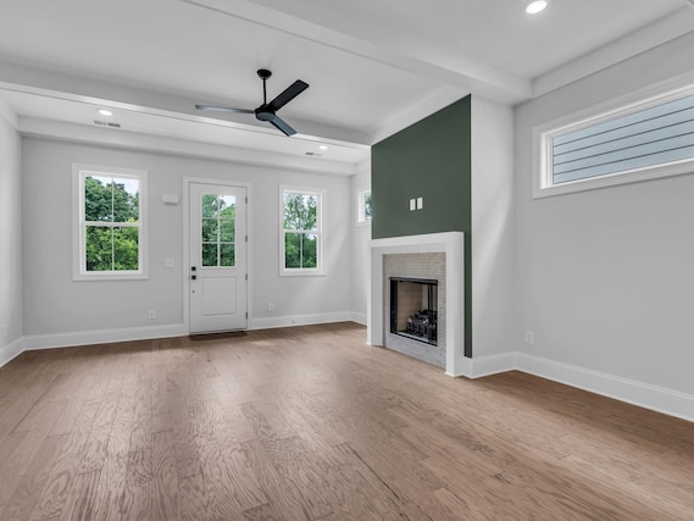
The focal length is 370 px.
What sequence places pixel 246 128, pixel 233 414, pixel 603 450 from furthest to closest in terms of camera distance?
pixel 246 128
pixel 233 414
pixel 603 450

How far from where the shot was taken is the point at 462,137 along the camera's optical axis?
3.80 metres

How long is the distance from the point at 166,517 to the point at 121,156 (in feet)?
16.7

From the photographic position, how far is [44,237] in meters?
4.81

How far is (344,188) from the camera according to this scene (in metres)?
6.97

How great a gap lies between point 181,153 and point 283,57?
2.87 meters

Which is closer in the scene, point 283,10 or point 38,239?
point 283,10

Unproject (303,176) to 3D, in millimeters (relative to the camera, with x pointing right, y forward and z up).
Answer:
(-797, 6573, 1519)

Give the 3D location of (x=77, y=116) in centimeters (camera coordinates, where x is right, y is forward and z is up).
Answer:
(-332, 442, 177)

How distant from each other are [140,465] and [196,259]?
4007 mm

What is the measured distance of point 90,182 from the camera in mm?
5115

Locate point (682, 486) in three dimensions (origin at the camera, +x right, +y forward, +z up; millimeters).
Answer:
(1743, 1940, -1173)

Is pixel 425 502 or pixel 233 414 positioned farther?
pixel 233 414

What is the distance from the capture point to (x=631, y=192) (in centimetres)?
307

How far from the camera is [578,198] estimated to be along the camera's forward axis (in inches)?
135

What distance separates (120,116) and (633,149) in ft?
17.7

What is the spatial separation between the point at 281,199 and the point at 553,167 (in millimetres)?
4179

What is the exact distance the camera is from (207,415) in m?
2.75

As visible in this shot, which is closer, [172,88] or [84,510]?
[84,510]

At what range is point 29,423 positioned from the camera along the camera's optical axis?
2.58 m

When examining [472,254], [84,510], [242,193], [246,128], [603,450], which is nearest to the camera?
[84,510]

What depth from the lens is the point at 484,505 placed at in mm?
1756

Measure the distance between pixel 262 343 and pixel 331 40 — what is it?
383cm
